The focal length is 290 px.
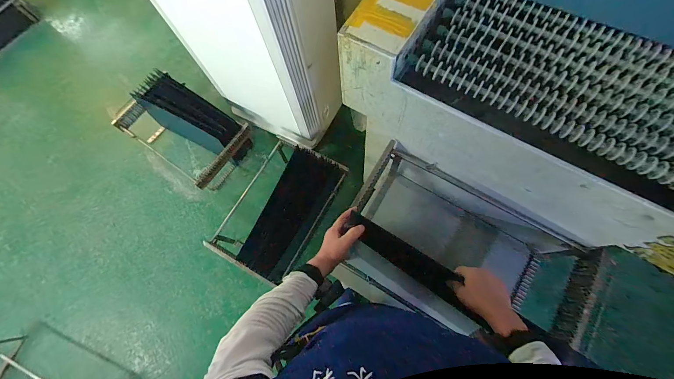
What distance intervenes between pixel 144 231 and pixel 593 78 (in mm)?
2110

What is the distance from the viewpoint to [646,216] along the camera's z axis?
57.3 centimetres

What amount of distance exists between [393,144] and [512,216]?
426mm

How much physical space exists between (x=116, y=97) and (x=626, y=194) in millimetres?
2715

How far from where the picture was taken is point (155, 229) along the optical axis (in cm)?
170.5

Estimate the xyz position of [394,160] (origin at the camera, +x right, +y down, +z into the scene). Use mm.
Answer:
(216, -109, 1070)

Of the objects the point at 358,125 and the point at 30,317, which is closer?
the point at 358,125

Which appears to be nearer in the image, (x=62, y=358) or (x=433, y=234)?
(x=433, y=234)

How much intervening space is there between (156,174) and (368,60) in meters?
1.687

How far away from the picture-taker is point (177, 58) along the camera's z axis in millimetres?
2147

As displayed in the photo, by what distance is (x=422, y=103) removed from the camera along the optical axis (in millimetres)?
672

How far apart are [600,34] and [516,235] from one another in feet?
1.985

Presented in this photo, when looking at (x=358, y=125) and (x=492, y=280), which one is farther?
(x=358, y=125)

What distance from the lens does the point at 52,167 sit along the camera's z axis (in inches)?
75.58

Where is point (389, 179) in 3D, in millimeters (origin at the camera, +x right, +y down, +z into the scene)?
(207, -40, 1123)

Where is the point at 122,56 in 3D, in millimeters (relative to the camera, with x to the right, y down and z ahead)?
(-1684, -1040, 2243)

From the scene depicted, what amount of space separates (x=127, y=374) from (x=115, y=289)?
450 mm

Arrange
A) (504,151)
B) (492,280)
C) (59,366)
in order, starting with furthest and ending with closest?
(59,366), (504,151), (492,280)

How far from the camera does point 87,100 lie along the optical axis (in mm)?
2092

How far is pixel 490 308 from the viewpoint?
1.797ft

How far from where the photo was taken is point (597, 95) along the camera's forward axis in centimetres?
67.3

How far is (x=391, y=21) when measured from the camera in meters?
0.630

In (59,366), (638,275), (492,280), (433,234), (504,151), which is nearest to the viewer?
(492,280)
